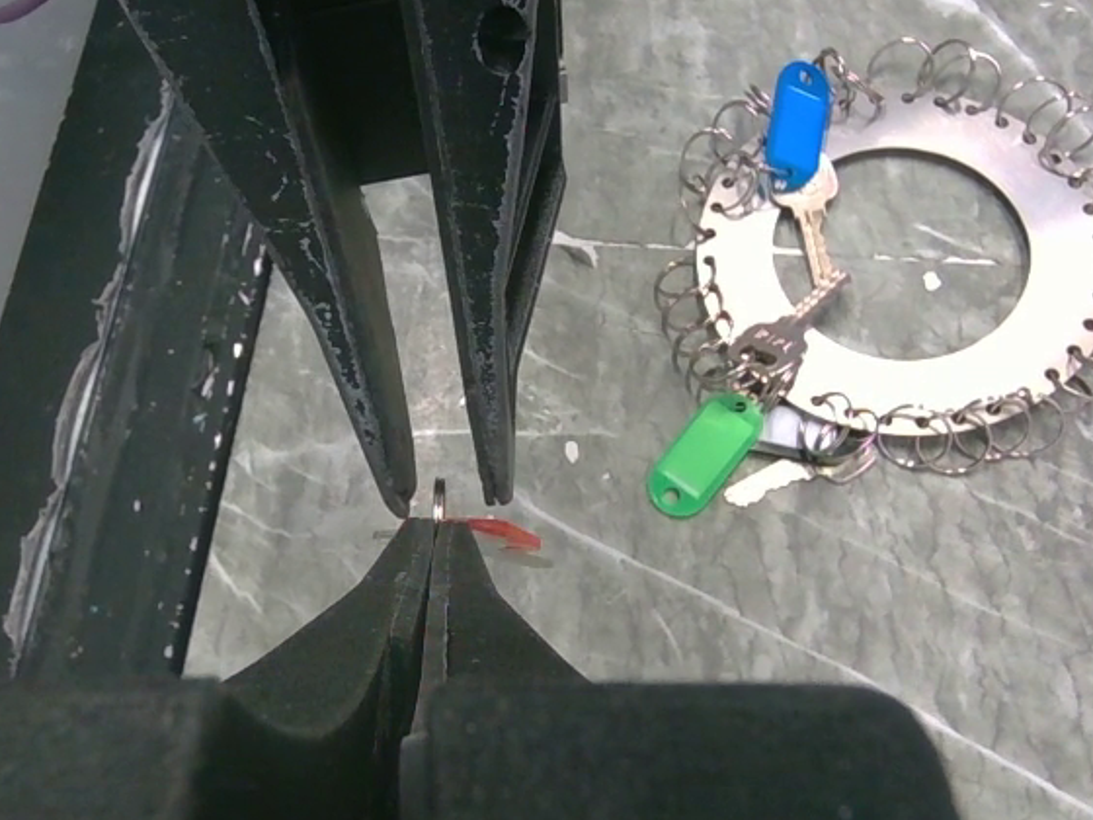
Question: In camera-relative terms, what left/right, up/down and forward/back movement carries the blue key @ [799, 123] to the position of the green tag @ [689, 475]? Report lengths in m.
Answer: left 0.044 metres, down 0.128 metres, back 0.013 metres

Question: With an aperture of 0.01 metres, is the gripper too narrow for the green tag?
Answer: yes

